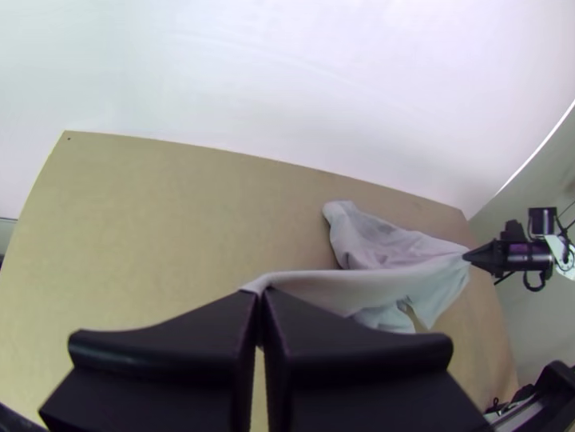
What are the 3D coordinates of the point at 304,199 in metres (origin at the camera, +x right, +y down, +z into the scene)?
(0.035, -0.033, 0.557)

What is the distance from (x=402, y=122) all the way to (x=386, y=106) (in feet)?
0.234

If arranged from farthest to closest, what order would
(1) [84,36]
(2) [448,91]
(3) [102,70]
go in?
(2) [448,91], (3) [102,70], (1) [84,36]

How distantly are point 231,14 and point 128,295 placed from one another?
45.0 cm

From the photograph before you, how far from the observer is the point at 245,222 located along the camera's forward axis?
465 mm

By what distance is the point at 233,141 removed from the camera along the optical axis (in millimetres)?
558

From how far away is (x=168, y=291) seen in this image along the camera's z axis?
0.341 m

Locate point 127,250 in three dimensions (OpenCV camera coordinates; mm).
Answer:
(-229, 49, 348)

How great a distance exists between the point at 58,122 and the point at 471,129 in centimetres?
102.9

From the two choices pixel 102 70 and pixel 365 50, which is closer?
pixel 102 70

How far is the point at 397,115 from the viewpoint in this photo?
0.576 meters

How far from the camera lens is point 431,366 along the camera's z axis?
41 millimetres

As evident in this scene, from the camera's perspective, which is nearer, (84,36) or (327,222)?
(84,36)

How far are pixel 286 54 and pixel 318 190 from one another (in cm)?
28.9

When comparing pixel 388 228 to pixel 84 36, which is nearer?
pixel 84 36

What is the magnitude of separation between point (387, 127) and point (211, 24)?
0.446 m

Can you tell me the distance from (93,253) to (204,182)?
0.233 metres

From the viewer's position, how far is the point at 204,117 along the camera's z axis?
19.57 inches

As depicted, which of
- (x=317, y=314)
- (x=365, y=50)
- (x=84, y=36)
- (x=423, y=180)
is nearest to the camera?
(x=317, y=314)

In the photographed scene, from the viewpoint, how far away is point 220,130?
531 mm

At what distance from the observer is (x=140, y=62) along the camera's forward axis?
372mm

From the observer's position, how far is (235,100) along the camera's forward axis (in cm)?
48.3

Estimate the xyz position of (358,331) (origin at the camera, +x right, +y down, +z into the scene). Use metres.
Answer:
(0.016, 0.025, 0.055)
